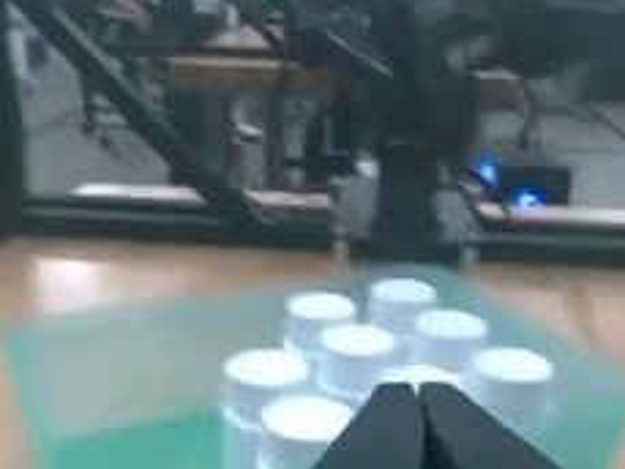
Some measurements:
Measured from the camera, the surface at <481, 20> is 58 cm away.
In this image, the depth of the surface at <290, 205> is roughly 84 cm.
From where the picture was taken, the surface at <590, 143> is about 439 cm away.
Relative to the camera, the surface at <135, 331> sits at a depth of 47 cm.
Between the surface at <47, 361> and the surface at <143, 129>, the one lying at greater depth is the surface at <143, 129>.
